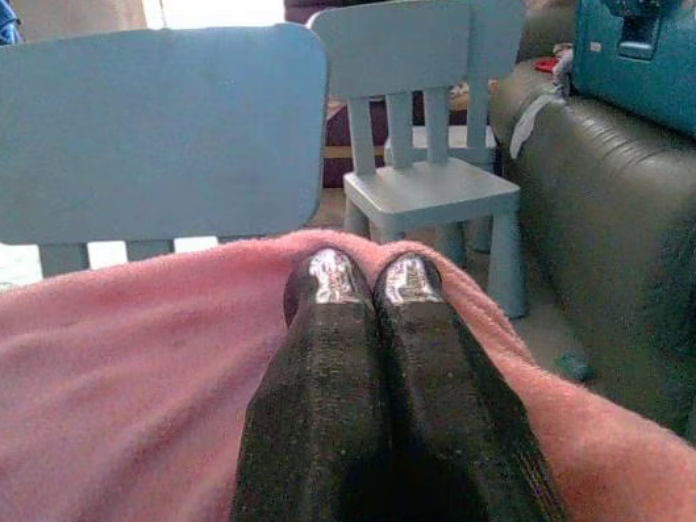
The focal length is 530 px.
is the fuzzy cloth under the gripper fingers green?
no, the fuzzy cloth is pink.
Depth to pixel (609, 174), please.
0.760 metres
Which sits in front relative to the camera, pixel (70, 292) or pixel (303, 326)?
pixel (303, 326)
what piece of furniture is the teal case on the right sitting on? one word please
sofa
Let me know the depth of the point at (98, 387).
0.102 metres
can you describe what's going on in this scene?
two dark gripper fingers with shiny tips reach out over a fuzzy pink cloth in what looks like a living room. pale blue-grey chairs stand just beyond it, and a dark leather sofa runs along the right side with a teal case on top. there's a bright patch of light at the top left.
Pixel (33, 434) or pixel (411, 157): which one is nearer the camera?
pixel (33, 434)
